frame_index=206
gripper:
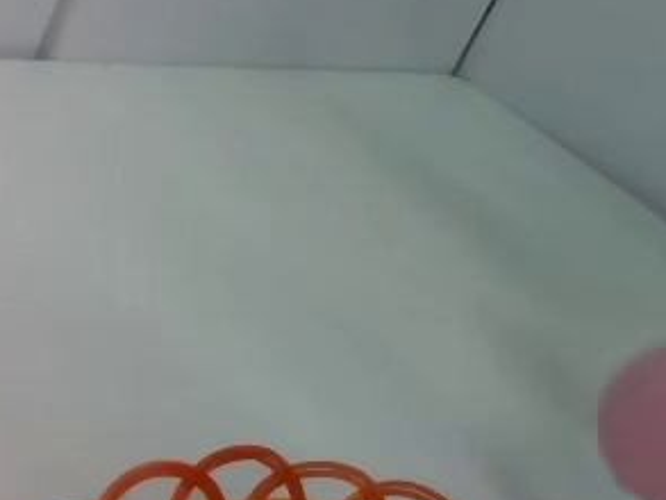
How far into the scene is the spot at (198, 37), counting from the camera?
around 0.701m
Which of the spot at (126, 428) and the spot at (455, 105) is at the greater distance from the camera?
the spot at (455, 105)
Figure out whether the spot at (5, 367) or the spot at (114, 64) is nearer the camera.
the spot at (5, 367)
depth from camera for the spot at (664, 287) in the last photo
around 0.742m
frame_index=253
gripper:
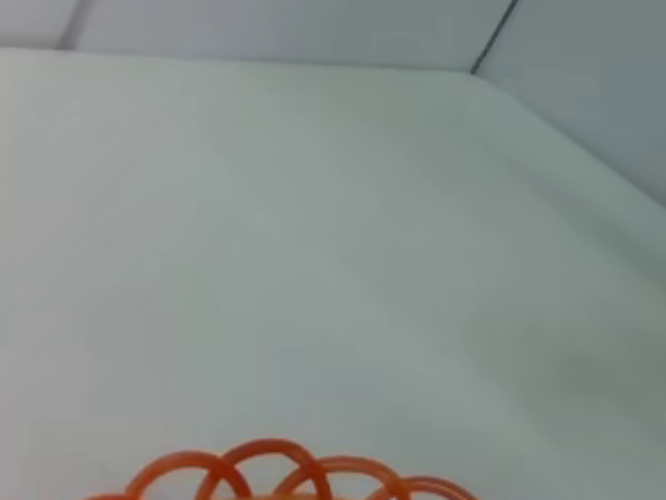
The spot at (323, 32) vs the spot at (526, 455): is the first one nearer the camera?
no
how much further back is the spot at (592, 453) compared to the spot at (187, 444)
around 0.110m
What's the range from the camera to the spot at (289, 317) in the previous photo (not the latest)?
around 0.523m
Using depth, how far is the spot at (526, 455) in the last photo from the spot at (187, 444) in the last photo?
around 0.143m
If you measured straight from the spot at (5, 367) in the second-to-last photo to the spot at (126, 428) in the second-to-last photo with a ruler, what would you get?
around 0.039m
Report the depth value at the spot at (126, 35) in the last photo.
around 0.651m
